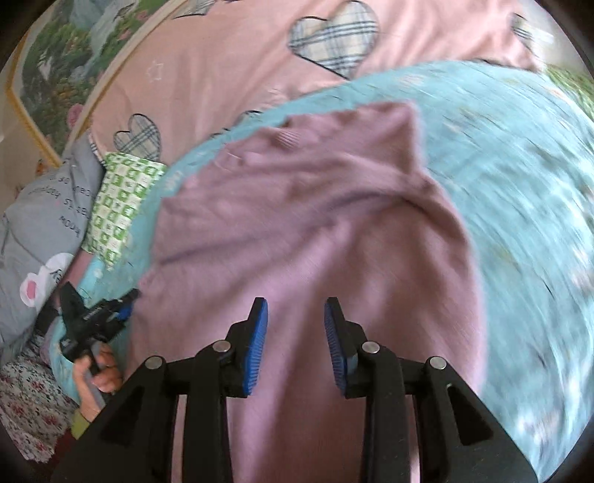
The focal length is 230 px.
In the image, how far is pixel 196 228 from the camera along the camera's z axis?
1.033 feet

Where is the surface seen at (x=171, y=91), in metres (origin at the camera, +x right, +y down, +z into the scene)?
(-0.280, -0.350, 0.374)

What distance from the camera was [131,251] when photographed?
1.516 ft

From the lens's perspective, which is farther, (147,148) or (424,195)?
(147,148)

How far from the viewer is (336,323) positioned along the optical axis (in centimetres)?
9.0

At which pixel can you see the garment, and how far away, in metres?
[316, 222], 0.233 metres

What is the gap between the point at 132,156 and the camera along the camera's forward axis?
52.5cm

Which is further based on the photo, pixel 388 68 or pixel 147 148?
pixel 147 148

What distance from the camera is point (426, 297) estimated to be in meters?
0.143

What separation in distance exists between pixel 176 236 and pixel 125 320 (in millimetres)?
187

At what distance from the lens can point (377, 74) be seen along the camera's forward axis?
339 millimetres

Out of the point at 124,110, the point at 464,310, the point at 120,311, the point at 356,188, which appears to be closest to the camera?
the point at 464,310

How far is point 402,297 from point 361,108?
0.951 ft

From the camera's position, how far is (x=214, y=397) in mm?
52

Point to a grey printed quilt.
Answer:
[44, 207]

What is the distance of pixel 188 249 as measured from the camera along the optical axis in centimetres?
30.1

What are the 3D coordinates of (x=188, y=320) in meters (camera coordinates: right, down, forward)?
(-0.123, 0.088, 0.234)

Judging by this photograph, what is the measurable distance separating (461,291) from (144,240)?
1.857 feet

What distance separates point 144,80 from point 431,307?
2.159 ft
